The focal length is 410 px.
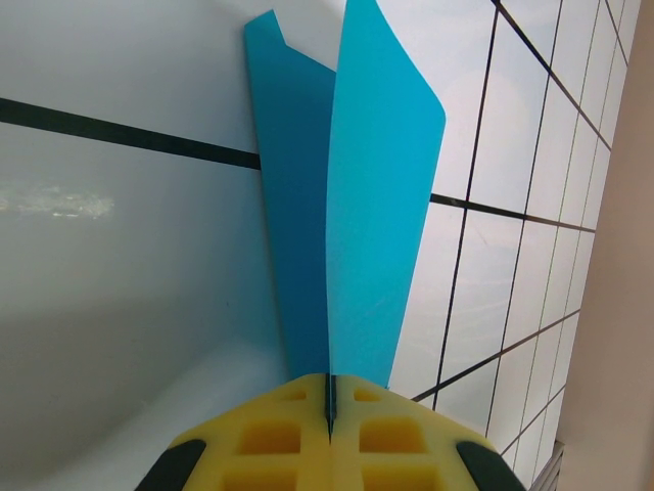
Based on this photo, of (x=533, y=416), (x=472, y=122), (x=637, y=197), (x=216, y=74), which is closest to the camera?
(x=216, y=74)

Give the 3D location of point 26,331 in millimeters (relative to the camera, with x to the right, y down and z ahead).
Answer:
(-57, 16, 76)

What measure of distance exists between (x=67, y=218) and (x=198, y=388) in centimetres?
5.4

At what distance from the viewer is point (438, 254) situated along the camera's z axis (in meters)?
0.20

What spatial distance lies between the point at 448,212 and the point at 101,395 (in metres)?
0.16

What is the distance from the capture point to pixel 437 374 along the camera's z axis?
21.8cm

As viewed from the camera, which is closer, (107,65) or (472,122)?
(107,65)

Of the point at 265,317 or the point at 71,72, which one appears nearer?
the point at 71,72

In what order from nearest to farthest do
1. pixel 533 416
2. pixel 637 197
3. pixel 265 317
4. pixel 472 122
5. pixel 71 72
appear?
pixel 71 72, pixel 265 317, pixel 472 122, pixel 533 416, pixel 637 197

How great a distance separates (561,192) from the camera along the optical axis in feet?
1.15

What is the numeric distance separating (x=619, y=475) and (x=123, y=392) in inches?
27.11

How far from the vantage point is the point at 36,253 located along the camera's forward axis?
0.07 meters

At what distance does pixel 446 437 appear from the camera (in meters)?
0.06

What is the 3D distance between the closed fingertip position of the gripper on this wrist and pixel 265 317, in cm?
3.5

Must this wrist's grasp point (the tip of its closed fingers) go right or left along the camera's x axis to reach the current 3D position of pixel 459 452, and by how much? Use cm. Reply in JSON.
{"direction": "right", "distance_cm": 1.9}

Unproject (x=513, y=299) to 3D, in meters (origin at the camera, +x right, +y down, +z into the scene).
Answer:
(0.138, 0.038, 0.295)

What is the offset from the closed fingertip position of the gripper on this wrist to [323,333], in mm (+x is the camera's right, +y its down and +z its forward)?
(-2, -8, 30)

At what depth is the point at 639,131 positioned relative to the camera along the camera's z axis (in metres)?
0.51

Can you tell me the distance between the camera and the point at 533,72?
25.1cm

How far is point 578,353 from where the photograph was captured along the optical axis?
0.56 metres

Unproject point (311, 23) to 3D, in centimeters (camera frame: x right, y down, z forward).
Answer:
(-0.4, -6.4, 11.5)

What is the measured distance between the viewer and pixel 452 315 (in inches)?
8.64

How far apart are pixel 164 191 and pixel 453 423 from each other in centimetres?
7.6

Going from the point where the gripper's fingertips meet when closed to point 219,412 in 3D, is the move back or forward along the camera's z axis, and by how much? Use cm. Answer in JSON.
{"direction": "forward", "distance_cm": 2.0}

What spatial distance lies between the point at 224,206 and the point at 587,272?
0.58m

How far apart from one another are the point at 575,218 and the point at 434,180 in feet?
1.00
